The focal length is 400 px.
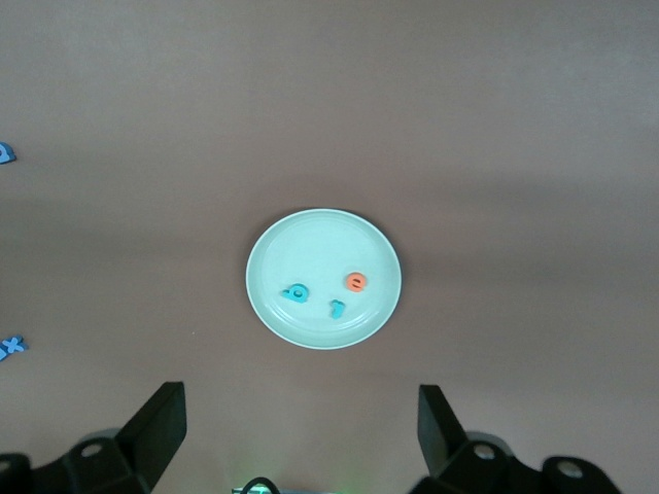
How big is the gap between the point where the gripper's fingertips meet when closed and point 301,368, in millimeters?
437

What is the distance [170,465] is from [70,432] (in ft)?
0.549

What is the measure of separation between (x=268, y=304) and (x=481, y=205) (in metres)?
0.303

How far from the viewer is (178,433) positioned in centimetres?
14.4

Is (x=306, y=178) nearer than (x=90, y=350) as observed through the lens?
Yes

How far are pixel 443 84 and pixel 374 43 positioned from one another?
8.9 centimetres

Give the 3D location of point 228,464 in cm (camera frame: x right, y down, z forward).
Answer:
(-17.2, 35.7, 65.3)

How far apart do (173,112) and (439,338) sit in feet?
1.477

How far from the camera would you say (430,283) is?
531 millimetres

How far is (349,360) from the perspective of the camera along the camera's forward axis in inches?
22.67

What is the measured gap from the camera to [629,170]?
0.473 m

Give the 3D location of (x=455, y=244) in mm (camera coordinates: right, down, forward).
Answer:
(158, -5, 511)

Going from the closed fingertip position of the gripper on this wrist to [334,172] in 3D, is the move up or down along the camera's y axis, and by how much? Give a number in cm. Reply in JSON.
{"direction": "up", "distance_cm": 15.2}

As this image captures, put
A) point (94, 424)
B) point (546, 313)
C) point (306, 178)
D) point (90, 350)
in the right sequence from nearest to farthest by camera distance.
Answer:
point (306, 178) < point (546, 313) < point (90, 350) < point (94, 424)

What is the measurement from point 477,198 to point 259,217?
0.891 ft

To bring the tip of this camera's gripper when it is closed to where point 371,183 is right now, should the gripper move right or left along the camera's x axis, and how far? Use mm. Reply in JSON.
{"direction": "right", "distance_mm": 58}

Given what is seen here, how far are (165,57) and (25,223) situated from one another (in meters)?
0.291

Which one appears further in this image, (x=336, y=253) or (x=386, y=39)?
(x=336, y=253)

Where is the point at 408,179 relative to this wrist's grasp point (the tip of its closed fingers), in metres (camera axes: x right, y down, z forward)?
(0.103, -0.144, 0.320)

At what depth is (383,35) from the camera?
0.431 meters

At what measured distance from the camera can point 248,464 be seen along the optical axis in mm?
651

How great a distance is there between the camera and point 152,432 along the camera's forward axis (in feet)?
0.400

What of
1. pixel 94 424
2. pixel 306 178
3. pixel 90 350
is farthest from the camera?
pixel 94 424

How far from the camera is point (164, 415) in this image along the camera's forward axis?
13.1cm

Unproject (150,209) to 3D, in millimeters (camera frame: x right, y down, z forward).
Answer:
(-231, -50, 506)

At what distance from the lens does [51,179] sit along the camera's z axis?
1.623 ft

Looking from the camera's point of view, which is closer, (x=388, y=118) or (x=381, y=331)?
(x=388, y=118)
